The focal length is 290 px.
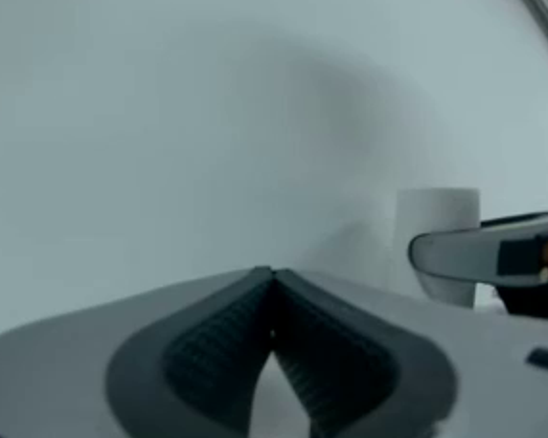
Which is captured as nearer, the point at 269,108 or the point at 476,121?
the point at 269,108

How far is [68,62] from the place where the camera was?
130mm

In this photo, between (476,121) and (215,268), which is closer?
(215,268)

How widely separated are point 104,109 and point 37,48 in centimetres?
5.7

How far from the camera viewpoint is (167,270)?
16.9 cm

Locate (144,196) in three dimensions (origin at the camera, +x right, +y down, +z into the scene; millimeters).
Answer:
(-74, -10, 160)

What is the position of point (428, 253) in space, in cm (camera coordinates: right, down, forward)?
(9.7, 2.6, 17.7)

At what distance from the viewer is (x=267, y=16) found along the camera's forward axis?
0.193 metres

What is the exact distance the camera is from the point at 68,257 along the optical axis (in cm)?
14.2

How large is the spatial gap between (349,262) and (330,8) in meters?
0.240

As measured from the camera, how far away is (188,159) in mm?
171

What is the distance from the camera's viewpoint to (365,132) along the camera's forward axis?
0.246 m

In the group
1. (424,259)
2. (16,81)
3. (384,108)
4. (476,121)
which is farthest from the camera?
(476,121)

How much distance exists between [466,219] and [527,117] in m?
0.695

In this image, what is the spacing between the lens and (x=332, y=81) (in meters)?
0.227

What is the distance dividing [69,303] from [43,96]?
114 millimetres

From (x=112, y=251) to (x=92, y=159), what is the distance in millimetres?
52

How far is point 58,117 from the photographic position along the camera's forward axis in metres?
0.133

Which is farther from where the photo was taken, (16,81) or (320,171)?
(320,171)

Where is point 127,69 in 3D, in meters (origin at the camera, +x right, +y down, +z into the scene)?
(-0.091, -0.086, 0.148)

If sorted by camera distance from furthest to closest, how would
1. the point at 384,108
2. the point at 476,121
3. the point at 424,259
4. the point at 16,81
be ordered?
the point at 476,121, the point at 384,108, the point at 424,259, the point at 16,81

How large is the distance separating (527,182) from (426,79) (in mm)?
411

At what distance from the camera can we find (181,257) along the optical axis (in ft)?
0.565
